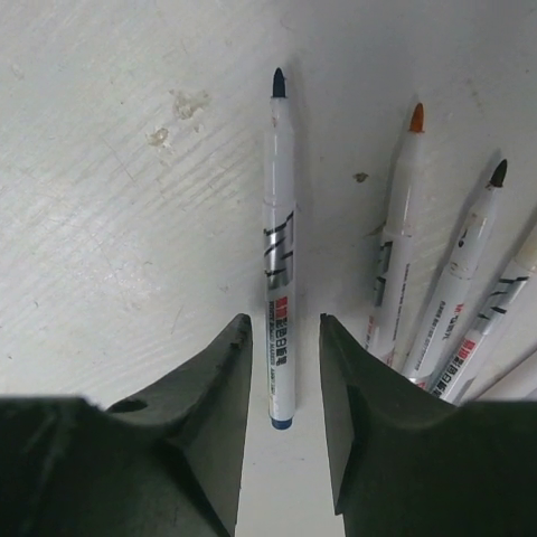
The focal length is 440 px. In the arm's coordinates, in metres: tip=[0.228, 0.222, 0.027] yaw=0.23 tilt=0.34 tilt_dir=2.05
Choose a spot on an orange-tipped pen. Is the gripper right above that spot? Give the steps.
Orange-tipped pen: at (416, 122)
Going straight down, the gripper lands at: (286, 323)
Offset right in the picture ≈ 0.034 m
Offset up in the picture ≈ 0.067 m
Picture right, in the arm's axes = (cos(yaw), sin(yaw)) = (cos(0.23), sin(0.23)) = (0.974, 0.228)
Picture up, in the arm's axes = (-sin(yaw), cos(yaw)) = (-0.228, 0.974)
Move = offset right × picture right + offset up × picture up = 0.034 × (0.974, 0.228) + 0.067 × (-0.228, 0.974) = (0.018, 0.073) m
New position = tip + move = (0.228, 0.222) + (0.018, 0.073) = (0.246, 0.295) m
Distance to move = √(0.018² + 0.073²) = 0.075 m
Lined up (within 0.02 m)? 0.075 ≥ 0.02, so no
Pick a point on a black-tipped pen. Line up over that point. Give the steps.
Black-tipped pen: at (280, 83)
Going straight down, the gripper lands at: (286, 323)
Offset right in the picture ≈ -0.002 m
Offset up in the picture ≈ 0.075 m
Picture right, in the arm's axes = (cos(yaw), sin(yaw)) = (cos(0.23), sin(0.23)) = (0.974, 0.228)
Picture up, in the arm's axes = (-sin(yaw), cos(yaw)) = (-0.228, 0.974)
Move = offset right × picture right + offset up × picture up = -0.002 × (0.974, 0.228) + 0.075 × (-0.228, 0.974) = (-0.019, 0.073) m
New position = tip + move = (0.228, 0.222) + (-0.019, 0.073) = (0.209, 0.295) m
Distance to move = √((-0.019)² + 0.073²) = 0.075 m
Already lined up (within 0.02 m)? 0.075 ≥ 0.02, so no
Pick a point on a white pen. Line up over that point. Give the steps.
White pen: at (443, 310)
Going straight down, the gripper lands at: (286, 323)
Offset right in the picture ≈ 0.051 m
Offset up in the picture ≈ 0.009 m
Picture right, in the arm's axes = (cos(yaw), sin(yaw)) = (cos(0.23), sin(0.23)) = (0.974, 0.228)
Picture up, in the arm's axes = (-sin(yaw), cos(yaw)) = (-0.228, 0.974)
Move = offset right × picture right + offset up × picture up = 0.051 × (0.974, 0.228) + 0.009 × (-0.228, 0.974) = (0.048, 0.020) m
New position = tip + move = (0.228, 0.222) + (0.048, 0.020) = (0.276, 0.242) m
Distance to move = √(0.048² + 0.020²) = 0.052 m
Already lined up (within 0.02 m)? 0.052 ≥ 0.02, so no
